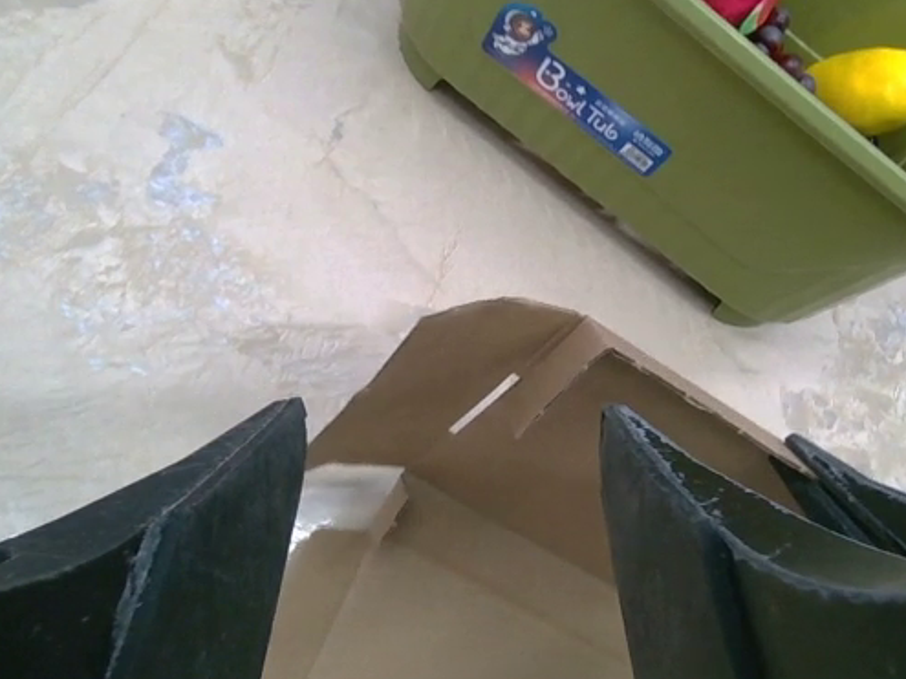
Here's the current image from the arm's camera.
Question: From the tips of the fingers, how far is it to the green basket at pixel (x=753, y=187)? Say it as you would aloud.
Answer: Two hundred eighty-two millimetres

Question: The blue label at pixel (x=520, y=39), left or right of the fingertips, and how much? Say it as you would aloud.
Answer: Right twenty-seven millimetres

Question: What's the remaining forward stroke to the blue label? Say it as you would aloud.
Answer: Two hundred seventy-six millimetres

Question: Looking at this photo, what's the depth of the box at pixel (x=447, y=606)? Say it as you would aloud.
Answer: Three hundred twenty-six millimetres

Question: Determine if the box at pixel (x=447, y=606) is positioned left of the end effector.
Answer: Yep

